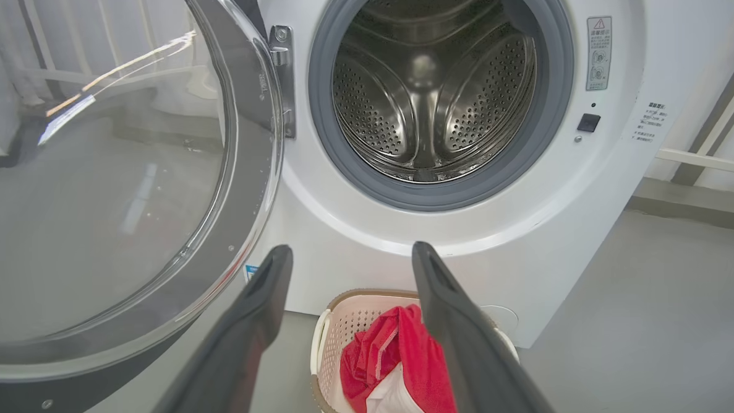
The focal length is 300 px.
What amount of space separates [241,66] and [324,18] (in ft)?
0.44

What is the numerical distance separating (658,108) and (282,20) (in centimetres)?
48.4

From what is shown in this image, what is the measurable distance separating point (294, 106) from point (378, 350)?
0.40 metres

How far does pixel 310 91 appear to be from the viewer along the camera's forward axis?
16.88 inches

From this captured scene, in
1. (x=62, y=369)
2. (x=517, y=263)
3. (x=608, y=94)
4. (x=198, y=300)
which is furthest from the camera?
(x=517, y=263)

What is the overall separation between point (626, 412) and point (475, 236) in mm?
478

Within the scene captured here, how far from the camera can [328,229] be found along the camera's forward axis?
51.5 cm

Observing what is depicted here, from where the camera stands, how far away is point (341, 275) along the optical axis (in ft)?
1.86

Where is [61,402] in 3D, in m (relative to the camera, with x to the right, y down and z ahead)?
(-0.249, 0.159, 0.220)

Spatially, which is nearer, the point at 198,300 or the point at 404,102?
the point at 198,300

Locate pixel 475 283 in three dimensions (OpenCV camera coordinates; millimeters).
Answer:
(196, 140, 538)

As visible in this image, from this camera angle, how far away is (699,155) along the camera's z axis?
51.67 inches

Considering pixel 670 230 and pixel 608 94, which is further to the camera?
pixel 670 230

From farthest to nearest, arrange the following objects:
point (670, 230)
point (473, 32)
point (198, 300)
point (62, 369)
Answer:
1. point (670, 230)
2. point (473, 32)
3. point (198, 300)
4. point (62, 369)

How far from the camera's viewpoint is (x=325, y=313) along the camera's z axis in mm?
485

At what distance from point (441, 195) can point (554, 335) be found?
0.51 metres

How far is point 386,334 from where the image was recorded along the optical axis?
18.38 inches

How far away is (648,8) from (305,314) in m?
0.71

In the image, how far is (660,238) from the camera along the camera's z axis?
3.730 ft

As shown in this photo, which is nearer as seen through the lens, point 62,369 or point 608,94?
point 62,369

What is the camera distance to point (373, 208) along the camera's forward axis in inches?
20.11

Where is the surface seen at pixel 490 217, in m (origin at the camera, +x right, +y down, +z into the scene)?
(0.201, 0.018, 0.492)

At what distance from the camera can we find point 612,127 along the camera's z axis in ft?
1.31
